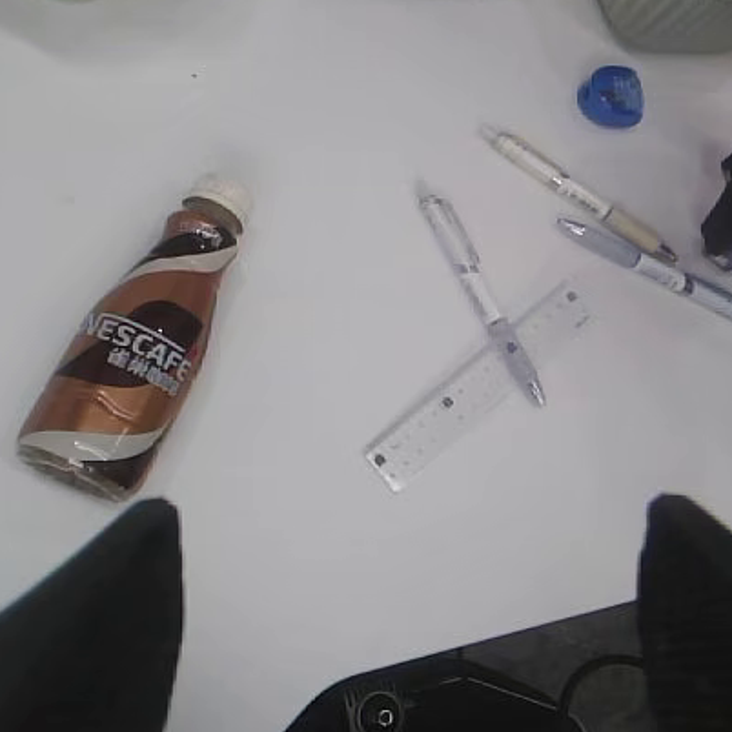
Input: Tell me if the coffee bottle at (139,357) would slide into a 24 mm opening without touching the sides.
A. No
B. Yes
Output: A.
Input: Estimate depth: the coffee bottle at (139,357).
A. 397 mm
B. 1539 mm
C. 782 mm
D. 3029 mm
Output: A.
Input: Can u tell how long the coffee bottle at (139,357) is
A. 41 mm
B. 162 mm
C. 322 mm
D. 81 mm
Output: B.
